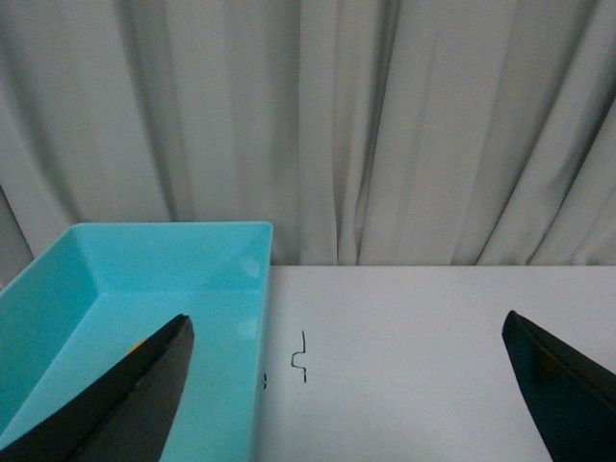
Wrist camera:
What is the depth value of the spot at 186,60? 40 cm.
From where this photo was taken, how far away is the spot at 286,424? 35 cm.
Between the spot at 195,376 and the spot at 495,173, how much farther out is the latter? 10 cm.
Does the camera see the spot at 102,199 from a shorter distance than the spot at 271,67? No.
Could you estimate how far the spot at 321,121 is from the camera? 43 cm.
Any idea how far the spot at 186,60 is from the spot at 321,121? 15 cm.
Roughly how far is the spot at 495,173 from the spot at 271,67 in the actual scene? 31 cm.
